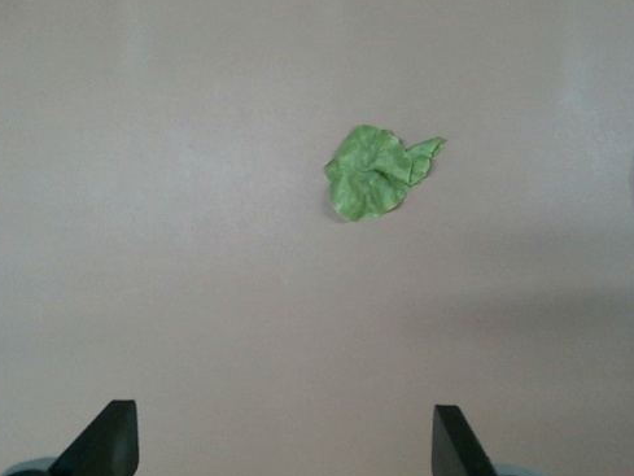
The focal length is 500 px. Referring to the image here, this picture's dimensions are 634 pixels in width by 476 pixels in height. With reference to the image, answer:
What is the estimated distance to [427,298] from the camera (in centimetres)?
59.3

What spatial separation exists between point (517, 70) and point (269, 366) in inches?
17.85

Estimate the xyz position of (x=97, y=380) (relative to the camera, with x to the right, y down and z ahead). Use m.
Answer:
(-0.280, 0.182, 0.638)

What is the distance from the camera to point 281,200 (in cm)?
60.3

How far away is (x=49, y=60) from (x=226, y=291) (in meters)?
0.362

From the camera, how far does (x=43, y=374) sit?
64.5 centimetres

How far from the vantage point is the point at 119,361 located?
634mm

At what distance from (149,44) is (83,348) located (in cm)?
38.8

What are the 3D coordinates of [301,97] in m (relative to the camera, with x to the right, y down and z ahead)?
(-0.018, -0.166, 0.594)

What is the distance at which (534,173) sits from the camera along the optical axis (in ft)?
1.883

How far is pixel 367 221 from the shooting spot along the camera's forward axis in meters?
0.595

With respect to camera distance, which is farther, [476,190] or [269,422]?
[269,422]

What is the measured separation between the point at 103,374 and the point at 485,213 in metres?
0.513

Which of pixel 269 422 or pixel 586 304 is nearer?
pixel 586 304

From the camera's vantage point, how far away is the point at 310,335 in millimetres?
608

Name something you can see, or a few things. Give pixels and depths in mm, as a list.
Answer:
- lettuce (377, 173): 580 mm

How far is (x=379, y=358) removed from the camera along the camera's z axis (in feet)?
1.974
